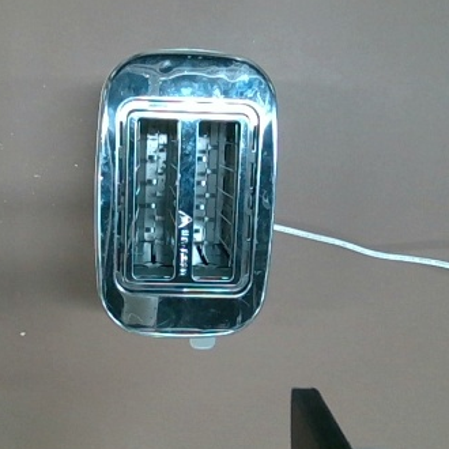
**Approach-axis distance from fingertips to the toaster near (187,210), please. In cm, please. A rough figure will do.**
roughly 29cm

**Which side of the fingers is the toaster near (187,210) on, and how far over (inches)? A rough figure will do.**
1in right

